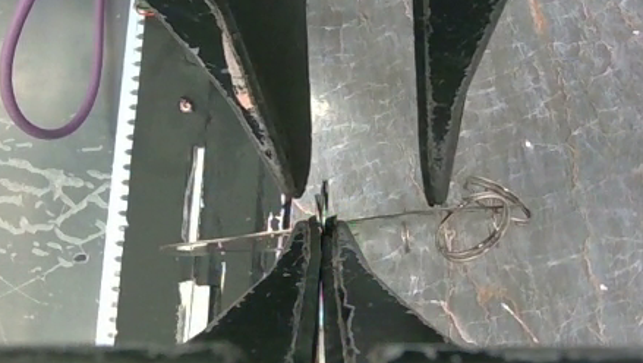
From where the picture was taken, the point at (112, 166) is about 45.8cm away.
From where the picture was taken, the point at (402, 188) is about 43.6cm away.
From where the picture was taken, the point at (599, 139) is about 42.2cm away.
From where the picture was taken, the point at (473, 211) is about 42.9cm away.
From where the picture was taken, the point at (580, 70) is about 42.7cm away.
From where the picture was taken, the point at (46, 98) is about 46.8cm away.
